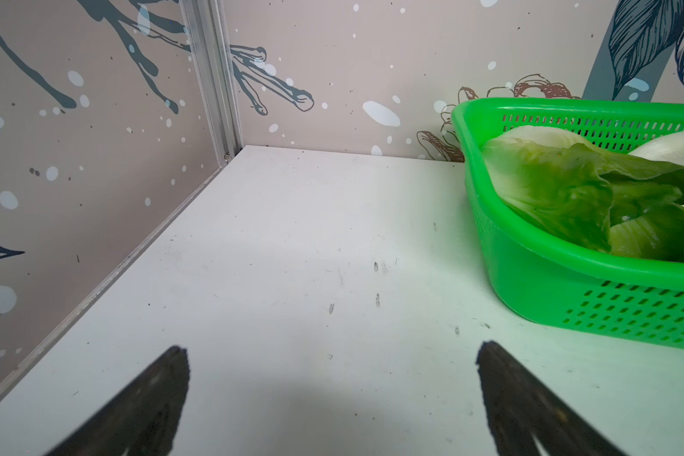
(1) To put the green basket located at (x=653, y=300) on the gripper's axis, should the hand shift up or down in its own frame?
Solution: Down
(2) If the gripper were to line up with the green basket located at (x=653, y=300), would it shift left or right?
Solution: Right
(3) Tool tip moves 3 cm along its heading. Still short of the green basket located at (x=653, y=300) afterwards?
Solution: Yes
